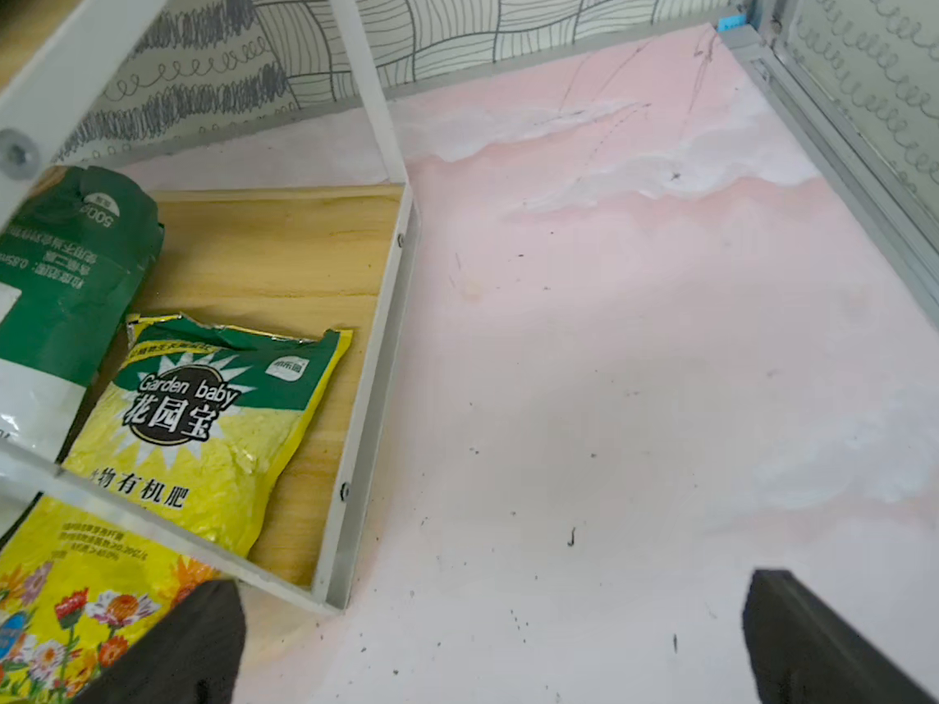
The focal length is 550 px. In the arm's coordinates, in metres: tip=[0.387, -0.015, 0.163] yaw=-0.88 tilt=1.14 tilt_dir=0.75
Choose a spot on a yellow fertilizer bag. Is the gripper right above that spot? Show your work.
Yellow fertilizer bag: pixel (210, 438)
Going straight down, the gripper lands at: (535, 691)
Offset right in the picture ≈ -0.120 m
Offset up in the picture ≈ 0.071 m
Picture right, in the arm's axes = (cos(yaw), sin(yaw)) = (cos(-0.88), sin(-0.88)) = (0.637, -0.771)
Picture up, in the arm's axes = (-sin(yaw), cos(yaw)) = (0.771, 0.637)
Move = offset right × picture right + offset up × picture up = -0.120 × (0.637, -0.771) + 0.071 × (0.771, 0.637) = (-0.022, 0.138) m
Target = tip + move = (0.387, -0.015) + (-0.022, 0.138) = (0.365, 0.123) m
Distance to move = √((-0.022)² + 0.138²) = 0.140 m
Lined up (within 0.02 m)? 0.140 ≥ 0.02, so no
